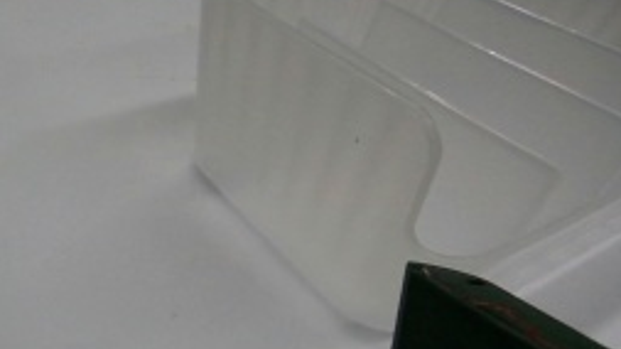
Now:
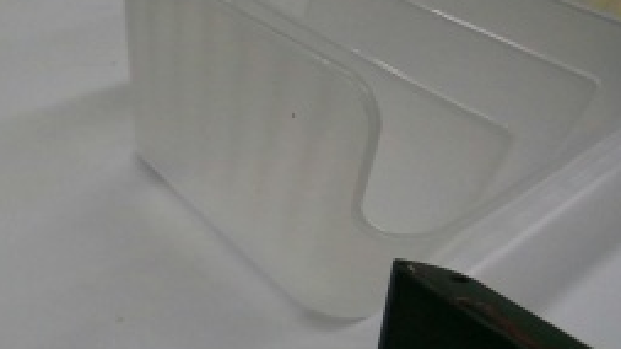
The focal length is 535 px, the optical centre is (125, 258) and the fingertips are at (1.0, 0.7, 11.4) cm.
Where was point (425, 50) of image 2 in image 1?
[478, 87]
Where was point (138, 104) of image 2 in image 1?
[202, 117]
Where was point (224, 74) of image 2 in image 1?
[291, 96]
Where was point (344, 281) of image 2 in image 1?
[389, 295]
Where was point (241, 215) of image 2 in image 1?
[293, 228]
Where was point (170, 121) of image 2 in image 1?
[233, 136]
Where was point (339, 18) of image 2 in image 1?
[395, 51]
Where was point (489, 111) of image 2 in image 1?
[538, 149]
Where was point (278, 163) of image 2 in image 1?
[335, 182]
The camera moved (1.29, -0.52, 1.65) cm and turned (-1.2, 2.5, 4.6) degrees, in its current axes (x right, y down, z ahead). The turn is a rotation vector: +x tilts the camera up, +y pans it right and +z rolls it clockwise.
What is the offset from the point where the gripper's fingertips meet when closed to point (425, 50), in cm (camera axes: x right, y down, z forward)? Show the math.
Match in image 1: (478, 87)
Lens distortion: small
Without the rotation = (478, 87) rotated by (1.2, -2.5, -4.6) degrees = (433, 53)
Shift in x = 433 − 425 = 8 px, too small to triangulate
Depth ≈ 21.7 cm
Right of the camera = (x − centre x) × depth ÷ focal length = (425 − 125) × 21.7 ÷ 535 = 12.2 cm
Down from the camera = (y − centre y) × depth ÷ focal length = (50 − 258) × 21.7 ÷ 535 = -8.4 cm
Offset = (right, down, depth) − fingertips = (12.2, -8.4, 21.7) − (1.0, 0.7, 11.4) = (11.2, -9.1, 10.3) cm
If I closed now, would that point be between the fingertips? no
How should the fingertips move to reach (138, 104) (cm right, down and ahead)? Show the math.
Match in image 1: (202, 117)
Lens distortion: small
Without the rotation = (202, 117) rotated by (1.2, -2.5, -4.6) degrees = (167, 101)
Shift in x = 167 − 138 = 29 px
Pixels from centre = 167 − 125 = 42 px
Depth = (focal length × move right − pixels from centre × move ahead) ÷ shift = (535 × 1.29 − 42 × 1.65) ÷ 29 = (690.15 − 69.3) ÷ 29 = 620.85 ÷ 29 = 21.4 cm
Right of the camera = (x − centre x) × depth ÷ focal length = (138 − 125) × 21.4 ÷ 535 = 0.5 cm
Down from the camera = (y − centre y) × depth ÷ focal length = (104 − 258) × 21.4 ÷ 535 = -6.2 cm
Offset = (right, down, depth) − fingertips = (0.5, -6.2, 21.4) − (1.0, 0.7, 11.4) = (-0.5, -6.9, 10.0) cm
If I closed now, would that point be between the fingertips? no
